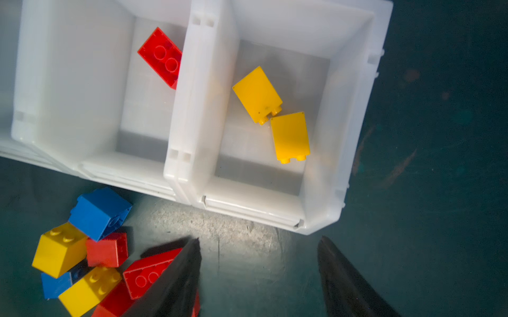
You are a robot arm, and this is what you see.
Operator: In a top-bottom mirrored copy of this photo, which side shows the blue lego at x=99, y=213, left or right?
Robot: left
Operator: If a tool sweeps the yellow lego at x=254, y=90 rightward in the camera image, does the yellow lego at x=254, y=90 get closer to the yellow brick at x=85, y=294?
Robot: no
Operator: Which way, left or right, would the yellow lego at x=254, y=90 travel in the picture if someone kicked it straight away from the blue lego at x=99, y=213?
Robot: right
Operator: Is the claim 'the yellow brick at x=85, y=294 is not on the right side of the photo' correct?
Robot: yes
